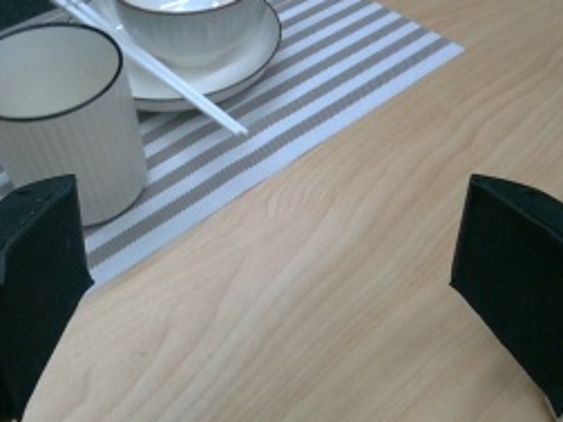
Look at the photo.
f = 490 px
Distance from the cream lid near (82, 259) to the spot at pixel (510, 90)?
no cream lid visible

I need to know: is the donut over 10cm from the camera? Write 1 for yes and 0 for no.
donut not found

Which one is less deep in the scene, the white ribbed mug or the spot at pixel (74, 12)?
the white ribbed mug

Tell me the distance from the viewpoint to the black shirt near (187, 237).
not in the image

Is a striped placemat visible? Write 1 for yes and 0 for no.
1

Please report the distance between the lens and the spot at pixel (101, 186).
28.1cm

